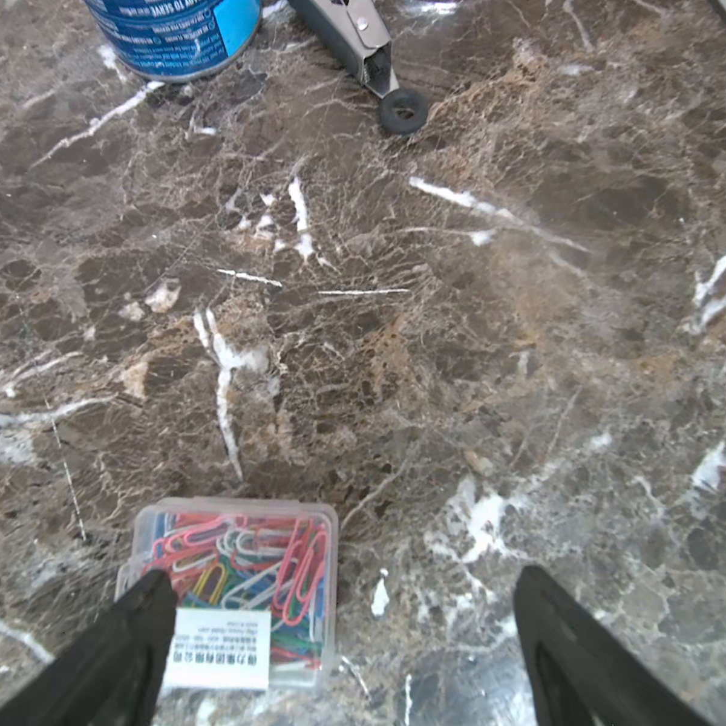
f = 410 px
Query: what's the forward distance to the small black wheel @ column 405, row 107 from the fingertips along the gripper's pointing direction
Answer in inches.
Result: approx. 6.5 inches
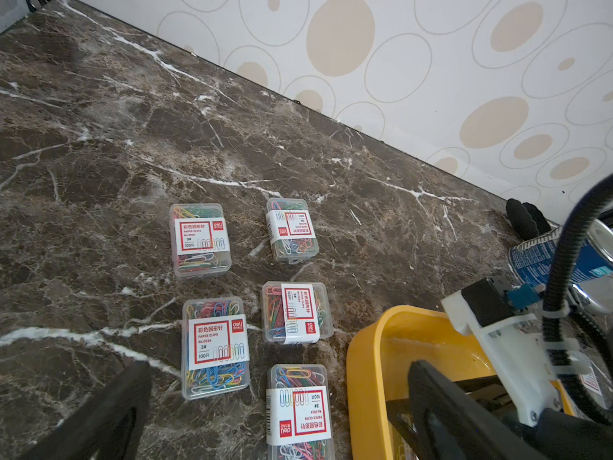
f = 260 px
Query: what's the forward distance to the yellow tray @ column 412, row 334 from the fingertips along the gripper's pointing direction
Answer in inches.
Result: approx. 5.9 inches
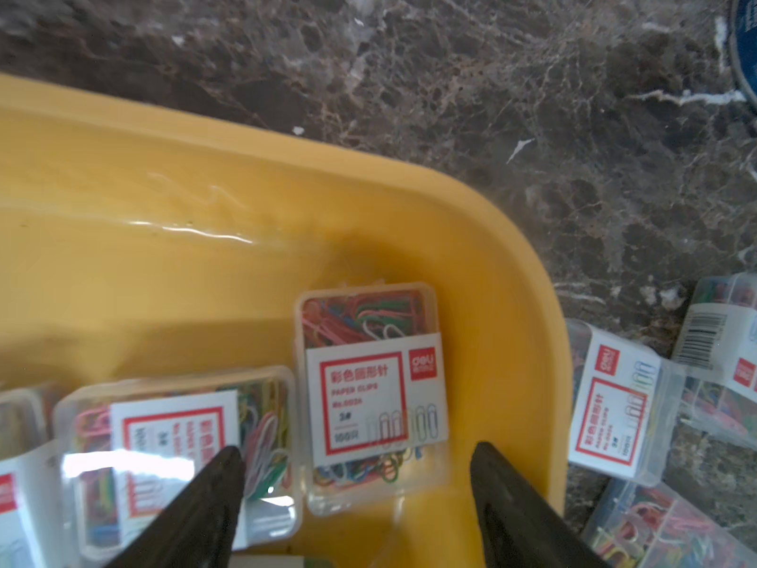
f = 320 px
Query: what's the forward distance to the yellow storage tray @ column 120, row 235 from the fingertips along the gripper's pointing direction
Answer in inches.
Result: approx. 1.9 inches
